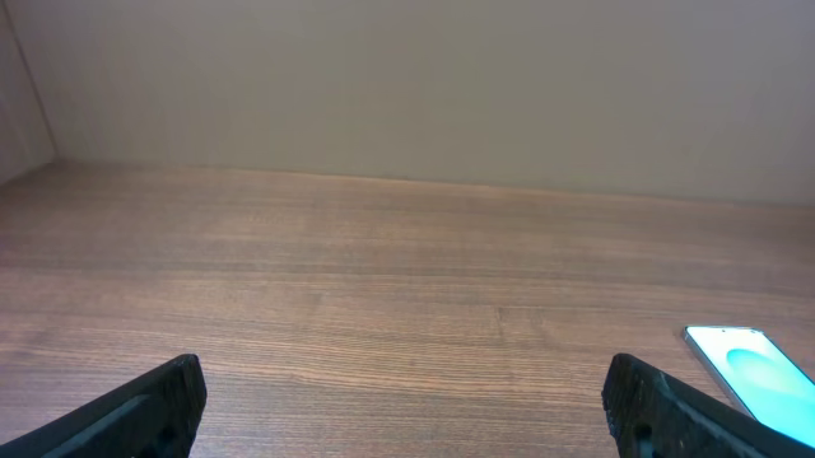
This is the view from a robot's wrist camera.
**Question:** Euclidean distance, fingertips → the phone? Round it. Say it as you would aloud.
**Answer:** thirty-six centimetres

